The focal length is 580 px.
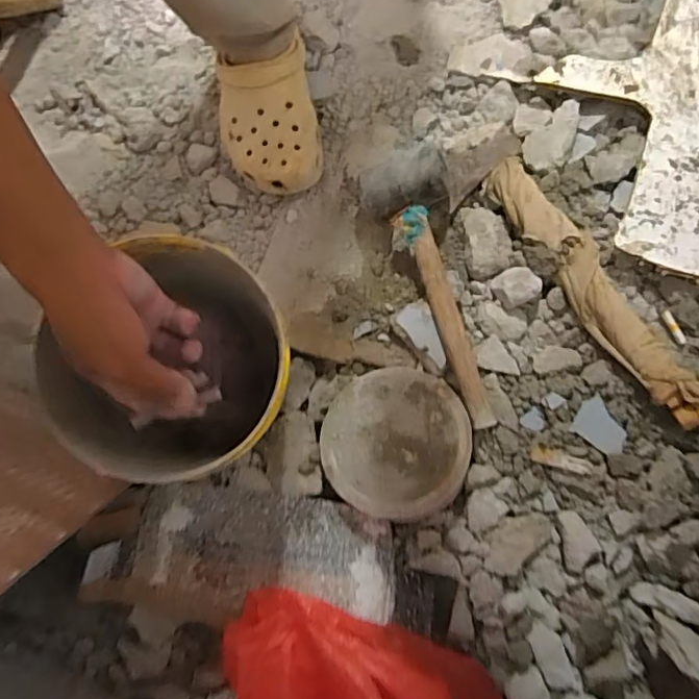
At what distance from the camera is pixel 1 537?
449 millimetres

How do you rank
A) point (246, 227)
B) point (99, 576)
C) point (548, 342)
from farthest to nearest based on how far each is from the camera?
1. point (246, 227)
2. point (548, 342)
3. point (99, 576)

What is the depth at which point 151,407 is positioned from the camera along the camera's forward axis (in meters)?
0.45

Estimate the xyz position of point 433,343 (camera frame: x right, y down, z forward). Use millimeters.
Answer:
(90, -6, 617)

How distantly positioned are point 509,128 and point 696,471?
427mm

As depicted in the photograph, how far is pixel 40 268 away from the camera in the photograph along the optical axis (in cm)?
34.8

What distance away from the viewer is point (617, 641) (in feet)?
1.86

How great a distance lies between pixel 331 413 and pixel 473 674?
28.6 cm

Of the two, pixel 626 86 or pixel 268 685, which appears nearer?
pixel 268 685

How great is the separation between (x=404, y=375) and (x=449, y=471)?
4.34 inches

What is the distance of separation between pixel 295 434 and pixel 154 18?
58.3 cm

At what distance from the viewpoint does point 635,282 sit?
2.004 ft

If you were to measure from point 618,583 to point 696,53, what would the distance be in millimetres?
587

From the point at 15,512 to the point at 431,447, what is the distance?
37.1cm

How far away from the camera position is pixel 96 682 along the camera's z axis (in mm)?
579

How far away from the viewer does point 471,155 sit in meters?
0.67

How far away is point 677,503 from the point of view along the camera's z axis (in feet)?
1.78

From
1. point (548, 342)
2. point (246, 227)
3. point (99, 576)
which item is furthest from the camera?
point (246, 227)

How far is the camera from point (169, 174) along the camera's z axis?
2.377 feet

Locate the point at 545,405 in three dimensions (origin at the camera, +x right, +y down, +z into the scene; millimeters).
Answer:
(205, 59, 604)

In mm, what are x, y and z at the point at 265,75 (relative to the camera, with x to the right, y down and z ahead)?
(-94, -307, 670)

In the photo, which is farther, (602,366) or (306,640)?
(602,366)

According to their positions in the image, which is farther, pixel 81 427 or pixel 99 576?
pixel 99 576
